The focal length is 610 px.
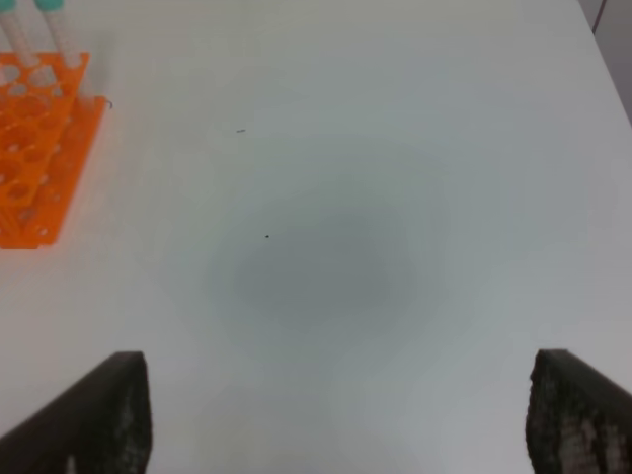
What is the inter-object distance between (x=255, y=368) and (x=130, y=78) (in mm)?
339

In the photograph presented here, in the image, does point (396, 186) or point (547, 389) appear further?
point (396, 186)

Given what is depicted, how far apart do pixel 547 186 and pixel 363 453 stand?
26.6 centimetres

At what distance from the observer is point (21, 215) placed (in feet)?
1.473

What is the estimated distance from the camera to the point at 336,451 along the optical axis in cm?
36.1

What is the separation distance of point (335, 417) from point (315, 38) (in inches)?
15.94

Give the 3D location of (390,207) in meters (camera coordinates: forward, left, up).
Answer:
(0.482, -0.059, 0.024)

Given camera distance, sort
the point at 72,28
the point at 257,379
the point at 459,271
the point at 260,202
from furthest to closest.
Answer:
the point at 72,28 > the point at 260,202 > the point at 459,271 > the point at 257,379

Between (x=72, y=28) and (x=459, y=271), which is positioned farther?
(x=72, y=28)

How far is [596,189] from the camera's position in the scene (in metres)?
0.490

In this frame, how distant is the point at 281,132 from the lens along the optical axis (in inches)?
21.26

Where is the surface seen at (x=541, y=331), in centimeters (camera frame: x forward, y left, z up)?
(40.9, -15.0, -6.3)

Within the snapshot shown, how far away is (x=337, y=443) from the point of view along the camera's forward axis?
1.195 ft

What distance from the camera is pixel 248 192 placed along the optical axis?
0.494 metres

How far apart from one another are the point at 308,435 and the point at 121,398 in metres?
0.281

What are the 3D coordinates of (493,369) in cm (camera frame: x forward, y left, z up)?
(39.3, -11.4, -8.5)

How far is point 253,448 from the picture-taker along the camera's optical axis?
0.363 metres

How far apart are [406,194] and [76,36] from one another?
0.393m

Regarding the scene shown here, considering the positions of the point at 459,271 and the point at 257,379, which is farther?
the point at 459,271

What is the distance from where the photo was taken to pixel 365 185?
497mm

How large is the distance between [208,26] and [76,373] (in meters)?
0.399

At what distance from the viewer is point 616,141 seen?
1.723ft

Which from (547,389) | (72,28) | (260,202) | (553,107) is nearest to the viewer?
(547,389)
